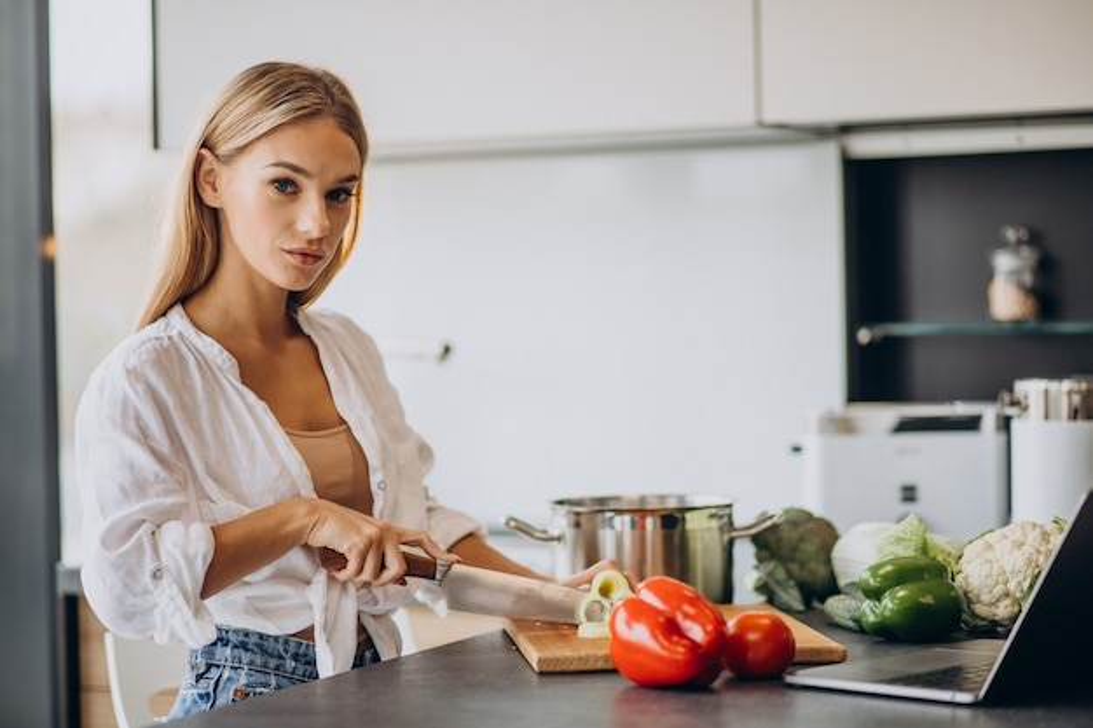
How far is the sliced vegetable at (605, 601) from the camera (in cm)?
163.9
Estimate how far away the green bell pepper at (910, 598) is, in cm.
164.7
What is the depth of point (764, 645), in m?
1.44
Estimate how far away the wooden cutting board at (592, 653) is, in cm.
152.6
